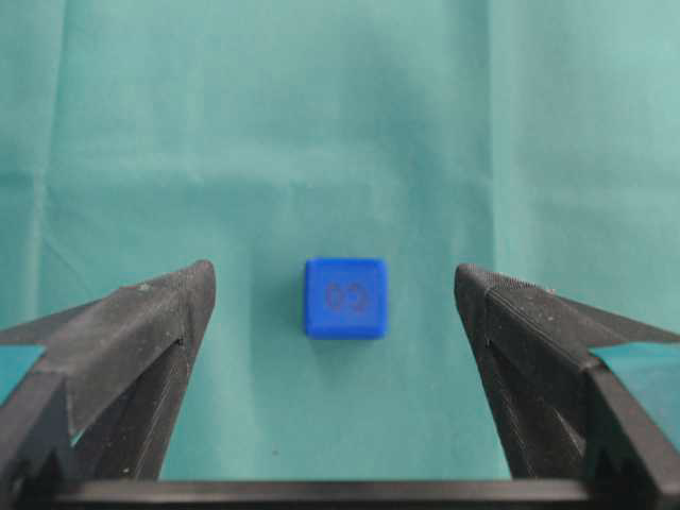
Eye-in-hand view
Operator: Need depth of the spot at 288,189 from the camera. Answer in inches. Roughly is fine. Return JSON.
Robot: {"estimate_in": 14}
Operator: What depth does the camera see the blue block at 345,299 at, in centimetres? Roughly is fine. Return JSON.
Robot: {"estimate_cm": 32}
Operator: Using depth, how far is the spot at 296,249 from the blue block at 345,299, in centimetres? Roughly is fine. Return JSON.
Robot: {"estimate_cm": 6}
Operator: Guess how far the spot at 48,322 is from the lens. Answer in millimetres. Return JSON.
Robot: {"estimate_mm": 115}
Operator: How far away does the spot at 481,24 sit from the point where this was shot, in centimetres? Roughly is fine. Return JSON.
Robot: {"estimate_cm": 39}
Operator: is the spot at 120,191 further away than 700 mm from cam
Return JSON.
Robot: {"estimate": false}
